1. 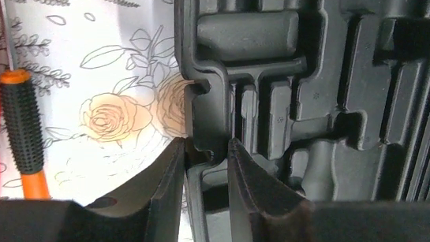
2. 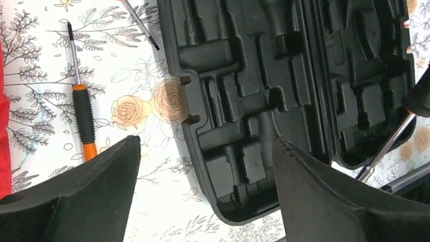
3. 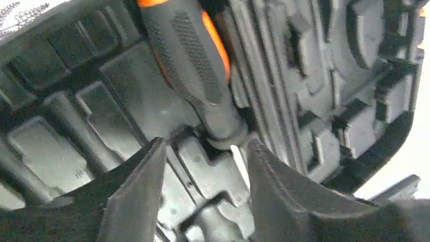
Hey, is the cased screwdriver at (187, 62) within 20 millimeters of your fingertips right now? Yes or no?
no

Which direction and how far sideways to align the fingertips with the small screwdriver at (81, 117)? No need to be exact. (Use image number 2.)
Taken left-right from the claw, the small screwdriver at (81, 117) is located 96 millimeters left.

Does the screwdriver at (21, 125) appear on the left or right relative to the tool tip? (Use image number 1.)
To reach the screwdriver at (21, 125), the hand has to go left.

